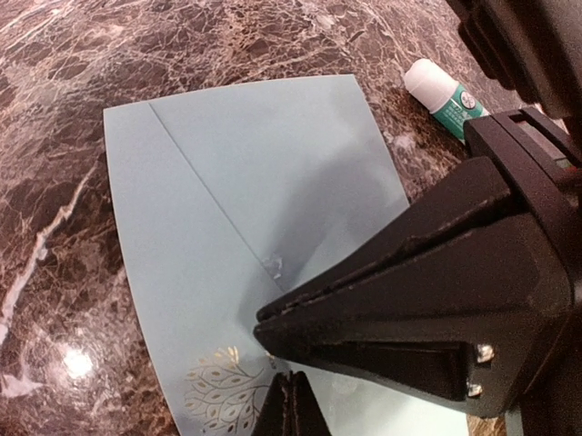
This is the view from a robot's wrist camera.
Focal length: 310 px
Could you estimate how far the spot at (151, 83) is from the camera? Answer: 4.4 in, roughly.
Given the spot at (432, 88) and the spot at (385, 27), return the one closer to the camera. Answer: The spot at (432, 88), I think.
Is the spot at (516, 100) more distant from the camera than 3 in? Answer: yes
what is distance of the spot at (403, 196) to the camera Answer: Estimated at 5.0 in.
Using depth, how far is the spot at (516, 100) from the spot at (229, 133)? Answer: I'd say 8.7 in.
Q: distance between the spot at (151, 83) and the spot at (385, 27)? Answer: The distance is about 5.5 in.
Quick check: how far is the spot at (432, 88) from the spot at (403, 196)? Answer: I get 2.3 in.
